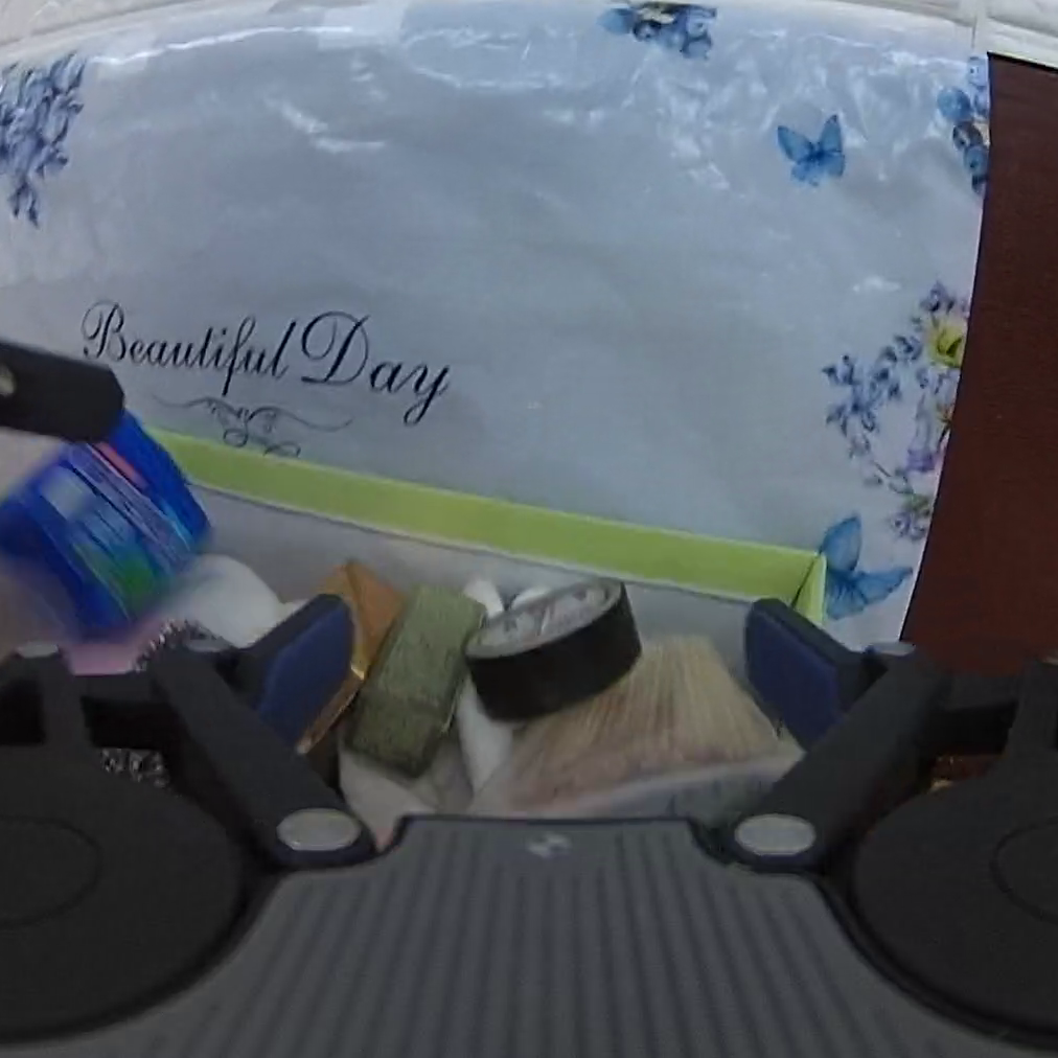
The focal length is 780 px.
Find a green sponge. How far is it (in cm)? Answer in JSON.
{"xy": [407, 700], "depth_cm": 18.1}
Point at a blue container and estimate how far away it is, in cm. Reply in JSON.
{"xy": [111, 516], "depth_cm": 21.5}
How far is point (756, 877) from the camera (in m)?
0.052
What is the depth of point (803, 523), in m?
0.227
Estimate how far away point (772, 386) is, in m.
0.216
